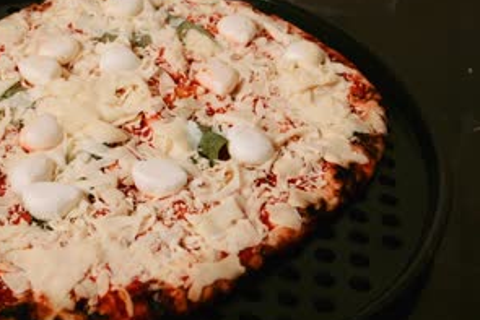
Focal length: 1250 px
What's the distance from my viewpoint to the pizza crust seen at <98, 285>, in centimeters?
59.2

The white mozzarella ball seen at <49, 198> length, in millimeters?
29

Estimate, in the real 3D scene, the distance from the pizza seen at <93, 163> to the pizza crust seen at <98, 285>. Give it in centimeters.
8.1

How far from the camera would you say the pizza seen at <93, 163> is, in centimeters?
65.0

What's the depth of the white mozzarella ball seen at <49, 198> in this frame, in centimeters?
62.1

